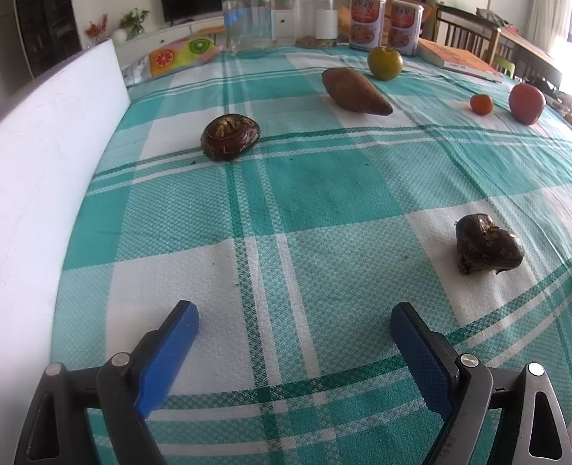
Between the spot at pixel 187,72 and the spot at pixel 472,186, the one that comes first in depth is the spot at pixel 472,186.
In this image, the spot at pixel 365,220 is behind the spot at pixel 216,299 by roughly 2.7 centimetres.
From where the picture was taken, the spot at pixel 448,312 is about 11.0 centimetres away.
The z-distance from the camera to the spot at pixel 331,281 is 12.5 centimetres.
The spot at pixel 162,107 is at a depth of 25.4 centimetres.
